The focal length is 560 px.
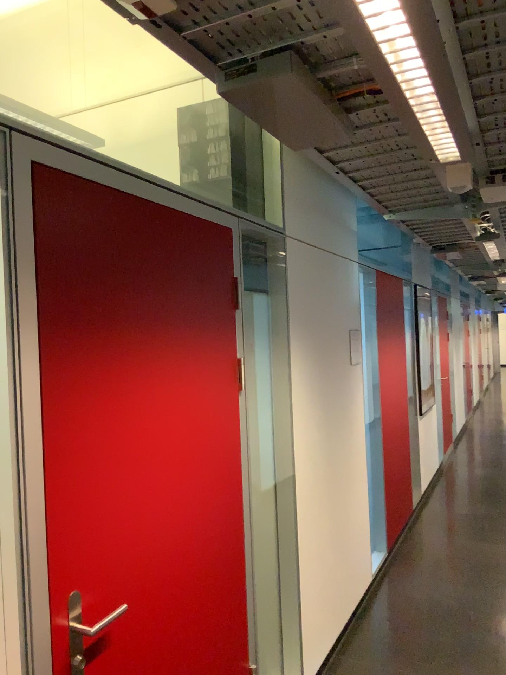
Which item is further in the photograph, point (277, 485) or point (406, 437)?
point (406, 437)

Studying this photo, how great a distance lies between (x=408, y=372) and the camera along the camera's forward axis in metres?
4.89

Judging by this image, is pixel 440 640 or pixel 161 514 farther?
pixel 440 640

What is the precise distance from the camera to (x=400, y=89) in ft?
4.24

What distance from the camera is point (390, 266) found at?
434 centimetres

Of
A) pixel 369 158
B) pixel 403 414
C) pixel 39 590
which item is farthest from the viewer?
pixel 403 414

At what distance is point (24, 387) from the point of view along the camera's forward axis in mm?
1175

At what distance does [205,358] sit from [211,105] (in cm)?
117

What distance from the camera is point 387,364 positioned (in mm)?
4289

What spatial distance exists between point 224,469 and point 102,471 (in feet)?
2.14

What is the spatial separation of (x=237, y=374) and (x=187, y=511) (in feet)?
1.94

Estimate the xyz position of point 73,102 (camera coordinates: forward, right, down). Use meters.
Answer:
(3.09, -0.98, -1.25)

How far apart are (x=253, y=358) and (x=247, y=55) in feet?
4.70

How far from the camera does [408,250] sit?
4664mm

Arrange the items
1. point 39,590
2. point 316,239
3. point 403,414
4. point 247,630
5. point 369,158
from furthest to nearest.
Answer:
point 403,414, point 316,239, point 247,630, point 369,158, point 39,590

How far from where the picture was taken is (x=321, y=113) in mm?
1407

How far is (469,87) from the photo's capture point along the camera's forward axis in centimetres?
146

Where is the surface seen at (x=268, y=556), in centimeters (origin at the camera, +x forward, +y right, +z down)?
(247, 7, 99)

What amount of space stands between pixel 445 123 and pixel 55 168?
1.04 m

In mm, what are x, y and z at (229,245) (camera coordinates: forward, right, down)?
(2068, -83, -312)

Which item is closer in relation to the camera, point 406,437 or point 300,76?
point 300,76

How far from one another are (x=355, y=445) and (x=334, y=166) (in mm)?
1899

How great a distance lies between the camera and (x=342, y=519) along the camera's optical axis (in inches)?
126
